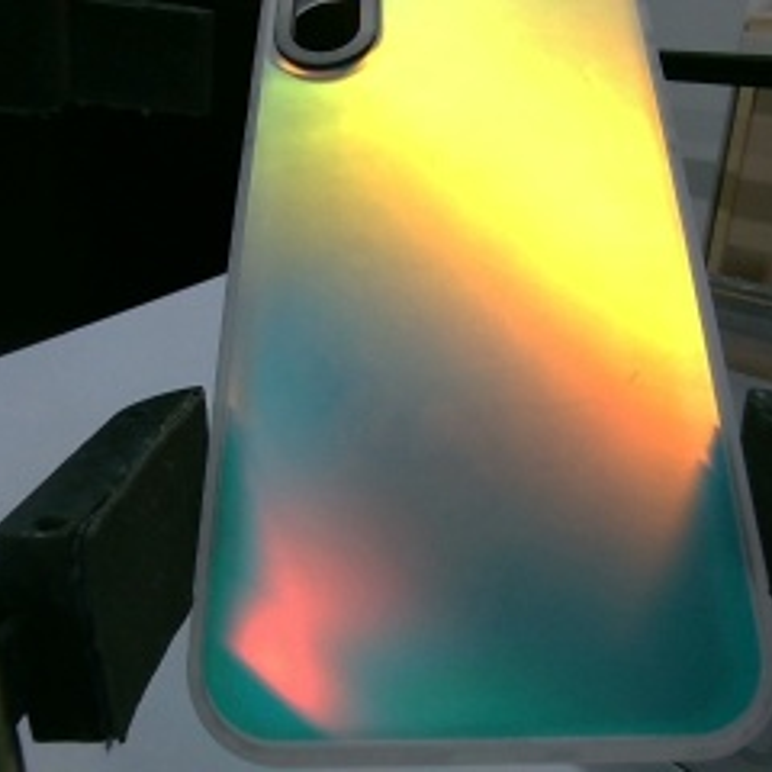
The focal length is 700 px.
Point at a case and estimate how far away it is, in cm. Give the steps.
Position in the image: (471, 400)
Opposite edges: (217, 382), (725, 382)
Apparent span = 725 - 217 = 508 px
Actual span ≈ 7.3 cm
Depth = focal length * actual span / apparent span = 700 * 7.3 / 508 = 10.1 cm
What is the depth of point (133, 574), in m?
0.07
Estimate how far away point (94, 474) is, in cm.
7.3
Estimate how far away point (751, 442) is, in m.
0.09
